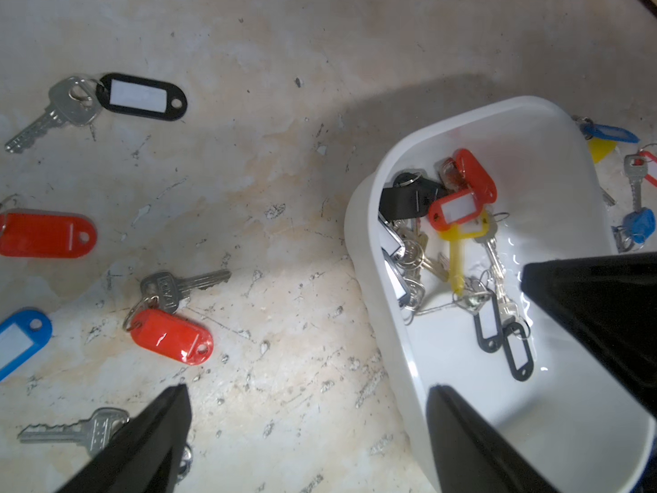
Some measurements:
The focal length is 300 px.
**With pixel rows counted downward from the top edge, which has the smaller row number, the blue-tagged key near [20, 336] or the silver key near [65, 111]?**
The silver key.

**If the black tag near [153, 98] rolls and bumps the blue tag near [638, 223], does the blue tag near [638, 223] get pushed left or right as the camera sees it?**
Right.

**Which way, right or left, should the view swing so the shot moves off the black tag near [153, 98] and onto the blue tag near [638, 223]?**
Right.

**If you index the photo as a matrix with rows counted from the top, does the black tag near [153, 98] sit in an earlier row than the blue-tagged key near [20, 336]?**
Yes.

